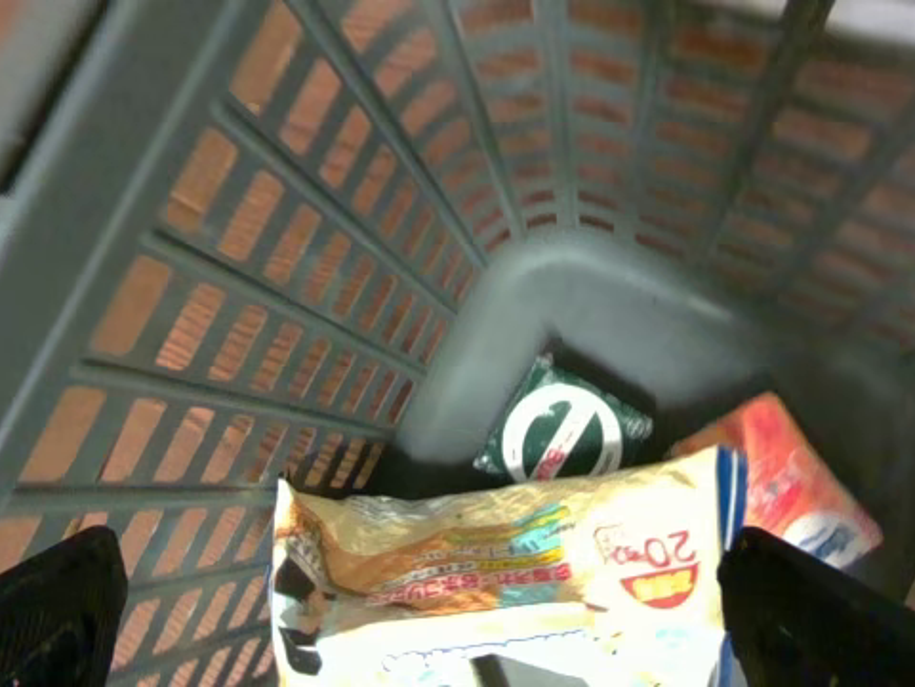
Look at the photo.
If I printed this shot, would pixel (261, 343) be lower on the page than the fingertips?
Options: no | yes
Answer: no
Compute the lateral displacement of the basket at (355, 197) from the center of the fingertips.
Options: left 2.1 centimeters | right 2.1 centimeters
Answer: left 2.1 centimeters
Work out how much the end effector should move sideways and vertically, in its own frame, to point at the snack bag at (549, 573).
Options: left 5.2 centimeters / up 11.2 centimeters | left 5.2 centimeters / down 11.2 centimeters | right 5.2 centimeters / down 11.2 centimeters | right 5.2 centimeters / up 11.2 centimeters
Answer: right 5.2 centimeters / down 11.2 centimeters
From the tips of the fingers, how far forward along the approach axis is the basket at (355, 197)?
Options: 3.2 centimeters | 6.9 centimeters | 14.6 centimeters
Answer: 14.6 centimeters
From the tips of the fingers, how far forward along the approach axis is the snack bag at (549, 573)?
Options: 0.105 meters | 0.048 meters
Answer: 0.105 meters
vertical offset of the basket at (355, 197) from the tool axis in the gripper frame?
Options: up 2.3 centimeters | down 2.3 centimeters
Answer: up 2.3 centimeters
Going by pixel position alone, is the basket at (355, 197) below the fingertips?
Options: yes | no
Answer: no
